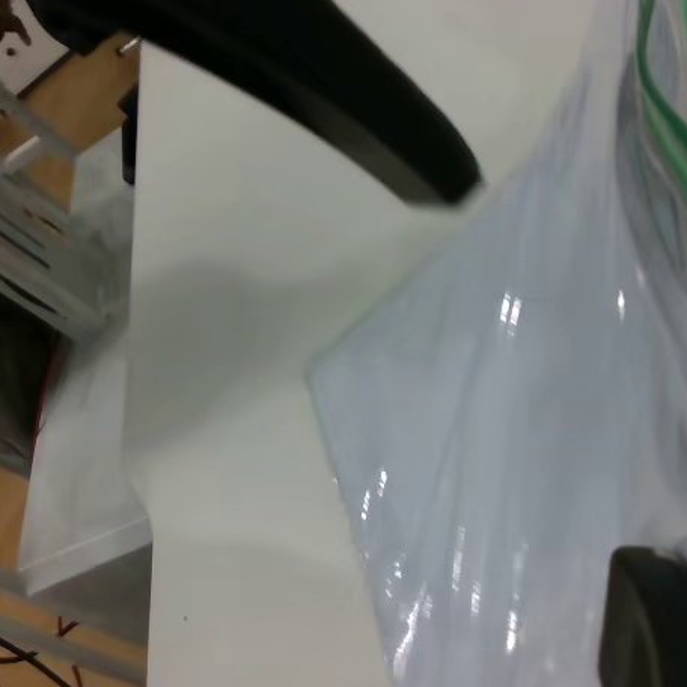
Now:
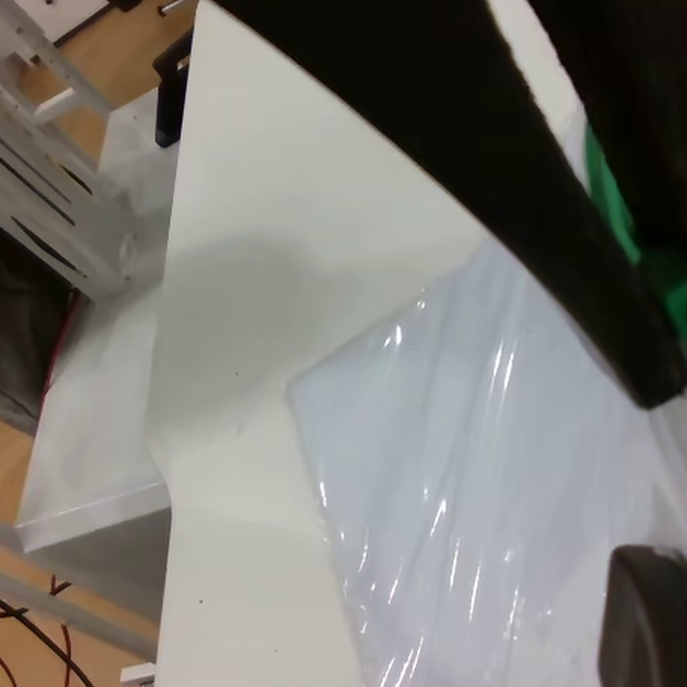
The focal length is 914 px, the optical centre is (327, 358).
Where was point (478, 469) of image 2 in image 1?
[430, 460]
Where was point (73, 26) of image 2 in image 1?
[34, 76]
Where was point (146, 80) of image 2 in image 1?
[108, 122]
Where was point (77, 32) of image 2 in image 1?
[39, 82]
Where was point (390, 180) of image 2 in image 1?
[335, 197]
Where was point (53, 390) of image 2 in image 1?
[44, 431]
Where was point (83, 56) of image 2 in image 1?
[48, 102]
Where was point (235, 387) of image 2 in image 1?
[206, 408]
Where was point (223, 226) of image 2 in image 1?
[184, 256]
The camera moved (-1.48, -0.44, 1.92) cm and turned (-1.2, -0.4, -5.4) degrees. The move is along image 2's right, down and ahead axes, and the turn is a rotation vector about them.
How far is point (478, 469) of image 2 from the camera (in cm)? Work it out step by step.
Match in image 1: (430, 460)
Lens distortion: small
With the camera's turn undone = (430, 460) rotated by (1.2, 0.4, 5.4) degrees = (427, 450)
Parallax in x = 427 − 478 = -51 px
Pixels from centre = 427 − 327 = 100 px
Depth = (focal length × move right − pixels from centre × move ahead) / parallax = (914 × (-1.48) − 100 × 1.92) / (-51) = (-1352.72 − 192) / (-51) = -1544.72 / (-51) = 30.3 cm
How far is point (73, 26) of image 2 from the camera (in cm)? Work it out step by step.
Match in image 1: (34, 76)
Lens distortion: small
With the camera's turn undone = (34, 76) rotated by (1.2, 0.4, 5.4) degrees = (68, 29)
Parallax in x = 68 − 73 = -5 px, too small to triangulate
Estimated depth ≈ 305.0 cm
